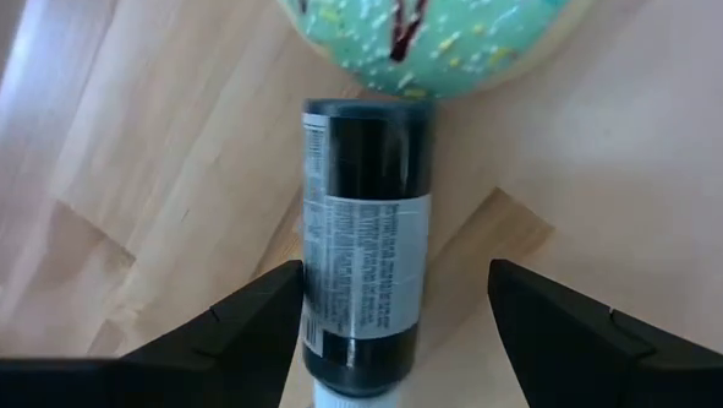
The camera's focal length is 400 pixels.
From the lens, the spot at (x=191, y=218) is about 0.144 metres away.
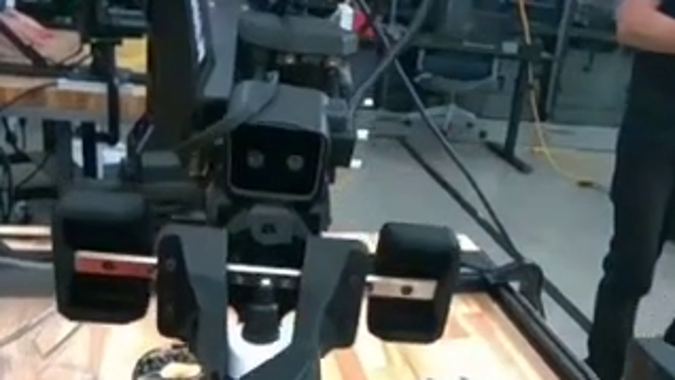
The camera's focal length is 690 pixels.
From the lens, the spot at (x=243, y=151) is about 0.327 metres away.
